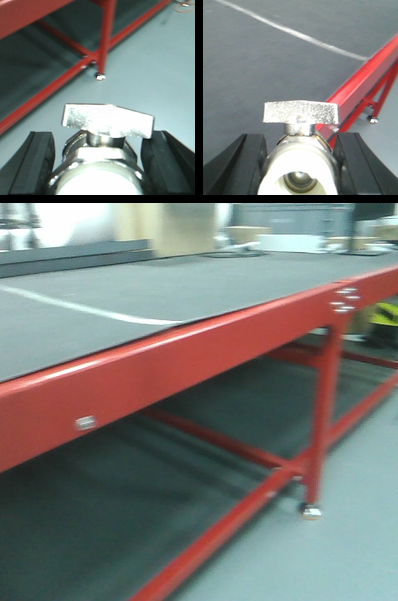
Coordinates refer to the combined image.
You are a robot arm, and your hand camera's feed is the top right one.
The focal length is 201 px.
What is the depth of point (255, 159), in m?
0.089
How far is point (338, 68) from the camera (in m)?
0.577
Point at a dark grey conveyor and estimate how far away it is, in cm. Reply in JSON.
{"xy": [232, 61], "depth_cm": 60.5}
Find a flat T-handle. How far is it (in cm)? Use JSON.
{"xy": [300, 112], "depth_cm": 11.5}
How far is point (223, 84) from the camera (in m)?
0.515
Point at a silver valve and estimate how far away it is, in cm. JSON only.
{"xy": [300, 163], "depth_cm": 9.2}
